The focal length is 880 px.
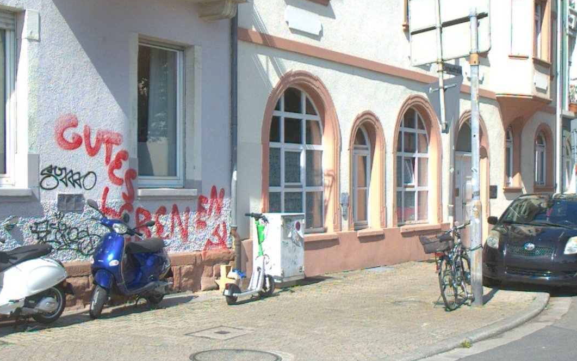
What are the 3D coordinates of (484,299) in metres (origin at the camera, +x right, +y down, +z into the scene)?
(2.68, 1.55, 12.06)

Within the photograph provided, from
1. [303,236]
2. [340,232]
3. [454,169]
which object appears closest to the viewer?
[303,236]

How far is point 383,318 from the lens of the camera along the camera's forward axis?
10.7 m

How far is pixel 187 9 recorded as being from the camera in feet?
41.9

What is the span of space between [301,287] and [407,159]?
6776 millimetres

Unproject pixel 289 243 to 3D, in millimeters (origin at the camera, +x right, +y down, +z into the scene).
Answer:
(19, 934, 13756)

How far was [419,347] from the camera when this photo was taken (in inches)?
353

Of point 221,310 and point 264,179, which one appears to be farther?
point 264,179

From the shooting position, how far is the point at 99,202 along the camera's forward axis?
11.2 metres

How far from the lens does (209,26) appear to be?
43.4ft

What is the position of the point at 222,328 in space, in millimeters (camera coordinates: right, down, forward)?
(-754, 1595, 9919)

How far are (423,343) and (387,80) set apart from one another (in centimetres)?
976

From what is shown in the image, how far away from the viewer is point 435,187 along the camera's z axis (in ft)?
67.0

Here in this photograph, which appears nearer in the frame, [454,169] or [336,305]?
[336,305]

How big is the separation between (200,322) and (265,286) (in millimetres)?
2495

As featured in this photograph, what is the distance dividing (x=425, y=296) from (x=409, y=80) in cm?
704

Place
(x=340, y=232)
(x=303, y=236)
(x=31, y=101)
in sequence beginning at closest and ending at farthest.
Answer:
(x=31, y=101)
(x=303, y=236)
(x=340, y=232)

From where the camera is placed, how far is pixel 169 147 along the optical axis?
1320 cm

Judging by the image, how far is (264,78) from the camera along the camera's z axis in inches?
567

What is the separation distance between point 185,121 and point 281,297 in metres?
2.86

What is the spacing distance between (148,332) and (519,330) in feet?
14.3

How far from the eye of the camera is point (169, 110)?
13196 millimetres

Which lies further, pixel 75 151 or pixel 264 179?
pixel 264 179
